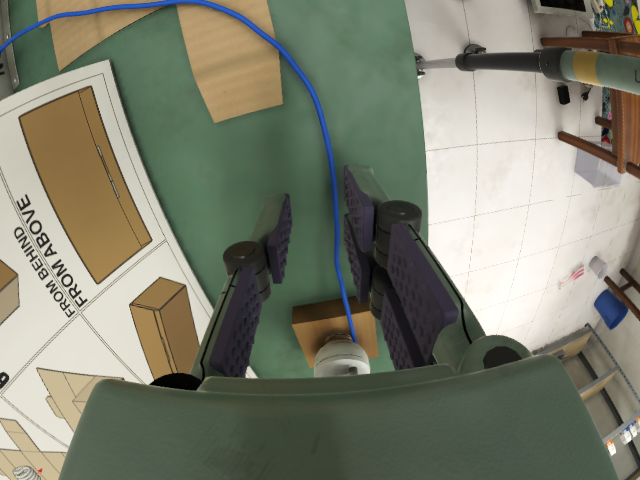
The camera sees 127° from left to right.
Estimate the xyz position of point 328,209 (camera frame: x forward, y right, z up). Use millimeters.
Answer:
(207, 6, 22)

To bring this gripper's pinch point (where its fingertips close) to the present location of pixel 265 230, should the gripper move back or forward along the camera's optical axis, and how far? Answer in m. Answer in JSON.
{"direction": "back", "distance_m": 0.022}

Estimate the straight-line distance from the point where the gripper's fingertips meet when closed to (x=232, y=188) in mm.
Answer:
93

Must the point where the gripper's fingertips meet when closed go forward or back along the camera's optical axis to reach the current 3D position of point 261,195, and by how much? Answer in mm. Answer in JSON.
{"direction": "forward", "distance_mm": 68}

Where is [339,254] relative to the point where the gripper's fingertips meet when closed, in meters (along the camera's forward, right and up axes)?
(0.097, 0.016, -0.018)

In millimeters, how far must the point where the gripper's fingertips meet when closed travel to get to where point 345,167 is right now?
30

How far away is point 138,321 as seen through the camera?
0.181 meters

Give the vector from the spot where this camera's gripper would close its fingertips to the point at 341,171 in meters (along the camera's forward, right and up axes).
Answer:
(0.062, 0.015, 0.040)

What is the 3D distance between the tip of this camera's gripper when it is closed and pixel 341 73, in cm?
10.0

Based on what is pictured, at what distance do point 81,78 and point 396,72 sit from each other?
8.05 inches

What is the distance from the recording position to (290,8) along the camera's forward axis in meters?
0.134

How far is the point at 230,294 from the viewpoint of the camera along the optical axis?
0.079 metres

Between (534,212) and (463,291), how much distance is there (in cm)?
54.8

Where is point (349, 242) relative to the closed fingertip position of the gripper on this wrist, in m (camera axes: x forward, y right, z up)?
(0.004, 0.015, -0.008)

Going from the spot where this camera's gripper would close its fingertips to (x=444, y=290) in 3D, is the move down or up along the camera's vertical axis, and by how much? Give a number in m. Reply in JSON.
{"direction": "down", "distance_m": 0.018}

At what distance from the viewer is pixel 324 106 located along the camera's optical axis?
0.168 metres

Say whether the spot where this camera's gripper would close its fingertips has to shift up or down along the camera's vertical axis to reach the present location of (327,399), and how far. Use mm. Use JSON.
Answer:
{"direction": "down", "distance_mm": 29}

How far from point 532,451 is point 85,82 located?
0.793 ft

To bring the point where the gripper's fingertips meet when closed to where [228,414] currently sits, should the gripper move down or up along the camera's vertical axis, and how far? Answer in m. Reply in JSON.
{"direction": "down", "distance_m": 0.031}

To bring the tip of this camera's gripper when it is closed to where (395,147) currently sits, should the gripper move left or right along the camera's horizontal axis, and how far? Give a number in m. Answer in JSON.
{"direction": "right", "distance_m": 0.052}
